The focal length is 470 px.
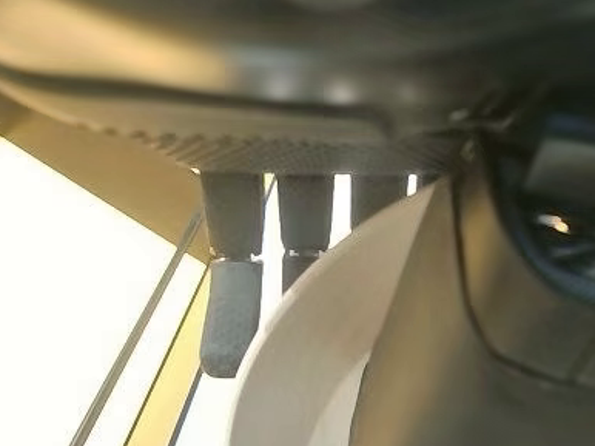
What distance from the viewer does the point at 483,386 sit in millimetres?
57

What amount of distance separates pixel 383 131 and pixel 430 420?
44 millimetres

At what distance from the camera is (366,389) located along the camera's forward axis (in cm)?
9.0

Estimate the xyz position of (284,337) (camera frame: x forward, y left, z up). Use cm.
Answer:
(10.7, 0.4, -2.7)

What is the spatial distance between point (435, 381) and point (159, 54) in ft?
0.176

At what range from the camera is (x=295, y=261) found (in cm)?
13.5

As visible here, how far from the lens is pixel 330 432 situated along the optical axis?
126 millimetres

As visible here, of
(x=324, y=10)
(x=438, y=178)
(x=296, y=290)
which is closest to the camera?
(x=324, y=10)

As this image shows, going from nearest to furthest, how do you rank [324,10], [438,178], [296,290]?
[324,10]
[438,178]
[296,290]

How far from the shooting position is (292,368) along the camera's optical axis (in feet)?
0.370

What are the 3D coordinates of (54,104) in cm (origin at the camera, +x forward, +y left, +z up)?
(6.7, 3.1, 1.5)

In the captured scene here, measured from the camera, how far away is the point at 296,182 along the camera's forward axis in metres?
0.126

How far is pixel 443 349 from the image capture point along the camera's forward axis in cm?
6.0

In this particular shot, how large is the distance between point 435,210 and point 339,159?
23mm

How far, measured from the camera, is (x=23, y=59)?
0.192ft

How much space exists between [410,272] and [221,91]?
38 millimetres

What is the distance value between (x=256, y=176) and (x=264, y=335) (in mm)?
44

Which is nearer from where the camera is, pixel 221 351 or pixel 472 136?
pixel 472 136

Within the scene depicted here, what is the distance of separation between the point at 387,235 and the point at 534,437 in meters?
0.050

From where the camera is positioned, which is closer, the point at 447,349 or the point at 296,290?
the point at 447,349

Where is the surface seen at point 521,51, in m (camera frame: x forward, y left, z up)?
(0.047, -0.022, 0.016)

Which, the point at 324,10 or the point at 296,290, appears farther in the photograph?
the point at 296,290

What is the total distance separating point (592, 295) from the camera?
48mm
